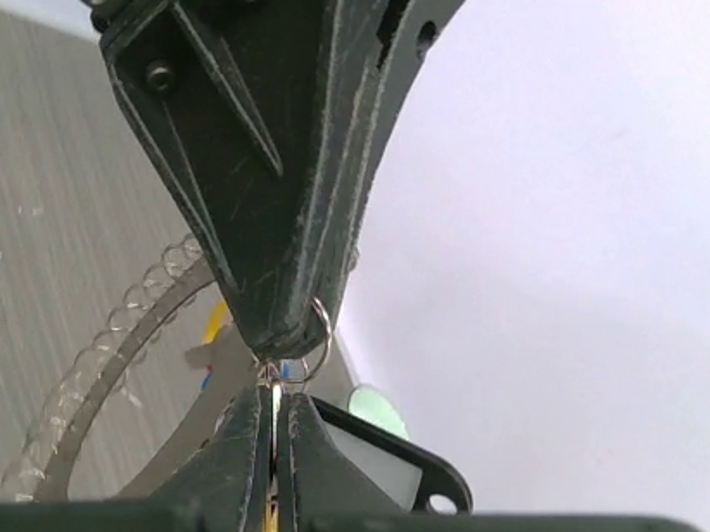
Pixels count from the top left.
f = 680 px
Need depth of the spot at <624, 441> from the camera. (Unit: centimeters)
69.1
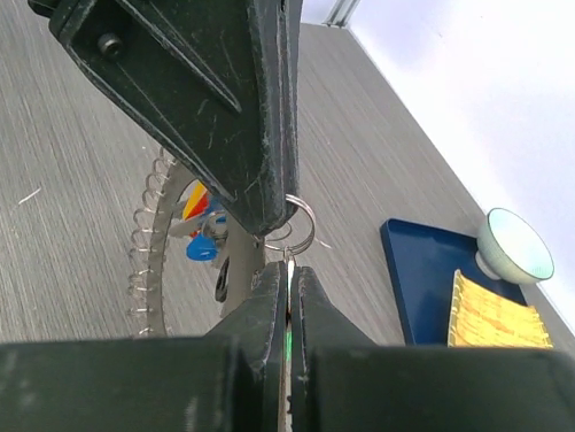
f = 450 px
Need depth of the spot at <297, 294> from the camera. (Unit: centimeters)
11.0
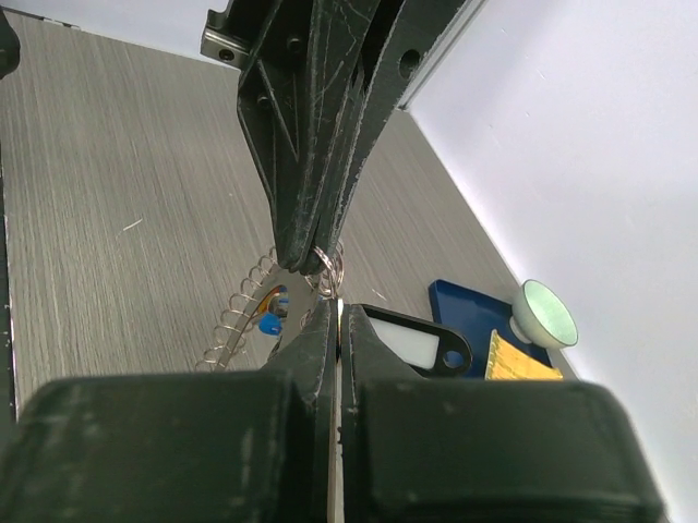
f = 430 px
Need depth of the spot at <673, 114> from the camera. (Unit: centimeters)
59.3
